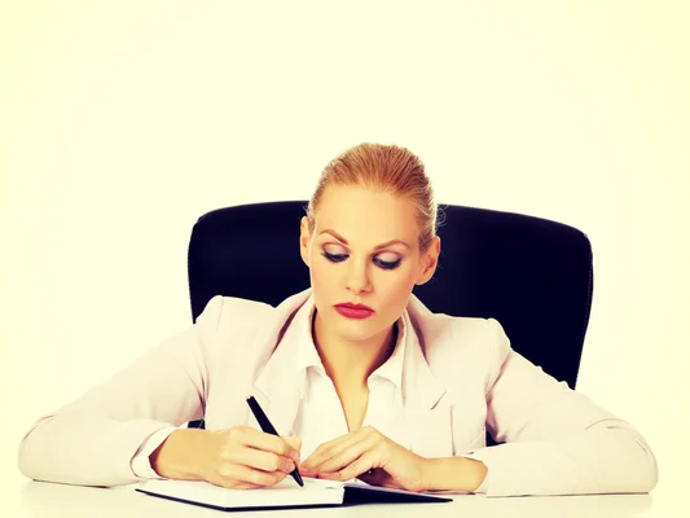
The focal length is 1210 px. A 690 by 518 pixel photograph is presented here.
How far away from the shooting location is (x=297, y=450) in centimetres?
229

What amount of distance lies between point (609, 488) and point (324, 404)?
0.71 m

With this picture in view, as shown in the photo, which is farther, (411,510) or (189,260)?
(189,260)

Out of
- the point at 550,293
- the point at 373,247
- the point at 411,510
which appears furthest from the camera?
the point at 550,293

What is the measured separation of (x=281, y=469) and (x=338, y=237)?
2.09 ft

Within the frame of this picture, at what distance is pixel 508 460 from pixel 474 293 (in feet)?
2.79

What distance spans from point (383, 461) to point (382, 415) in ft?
1.66

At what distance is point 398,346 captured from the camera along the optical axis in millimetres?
2943

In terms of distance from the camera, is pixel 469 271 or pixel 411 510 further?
pixel 469 271

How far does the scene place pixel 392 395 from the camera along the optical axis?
292cm

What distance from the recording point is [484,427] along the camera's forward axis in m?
2.95

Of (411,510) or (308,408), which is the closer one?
(411,510)

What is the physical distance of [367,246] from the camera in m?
2.69

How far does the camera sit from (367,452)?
2.39 metres

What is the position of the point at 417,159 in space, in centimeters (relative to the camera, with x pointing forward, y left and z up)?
(286, -17, 23)

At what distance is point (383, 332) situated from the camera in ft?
9.61

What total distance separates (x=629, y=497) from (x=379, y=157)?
37.1 inches

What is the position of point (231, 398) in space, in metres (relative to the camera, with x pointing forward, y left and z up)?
(2.91, 0.28, -0.34)

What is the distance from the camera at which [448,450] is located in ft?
9.41

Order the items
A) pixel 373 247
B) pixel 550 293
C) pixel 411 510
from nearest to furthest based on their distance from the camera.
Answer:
pixel 411 510, pixel 373 247, pixel 550 293

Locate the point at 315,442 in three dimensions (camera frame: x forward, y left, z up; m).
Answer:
(2.88, 0.07, -0.44)

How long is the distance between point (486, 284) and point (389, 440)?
962 millimetres

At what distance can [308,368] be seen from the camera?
2.93m
